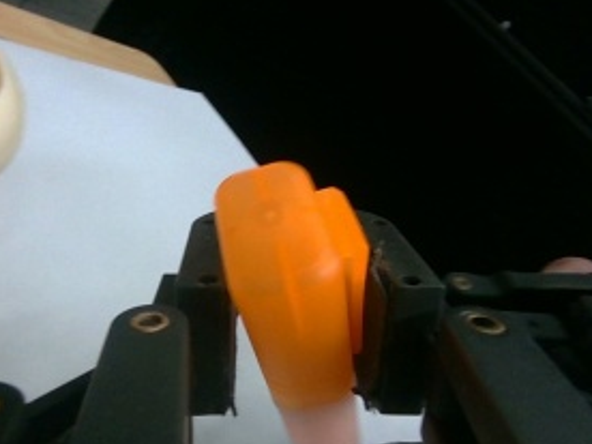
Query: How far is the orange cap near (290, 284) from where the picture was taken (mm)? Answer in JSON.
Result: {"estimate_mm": 78}
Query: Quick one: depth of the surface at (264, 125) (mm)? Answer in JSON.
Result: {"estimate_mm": 1281}
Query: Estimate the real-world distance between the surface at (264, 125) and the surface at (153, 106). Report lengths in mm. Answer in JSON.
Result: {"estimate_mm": 832}
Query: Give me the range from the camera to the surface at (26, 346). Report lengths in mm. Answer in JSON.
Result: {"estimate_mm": 200}
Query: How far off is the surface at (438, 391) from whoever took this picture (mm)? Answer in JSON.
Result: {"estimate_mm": 78}
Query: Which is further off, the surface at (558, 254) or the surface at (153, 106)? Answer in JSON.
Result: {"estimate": "surface at (558, 254)"}
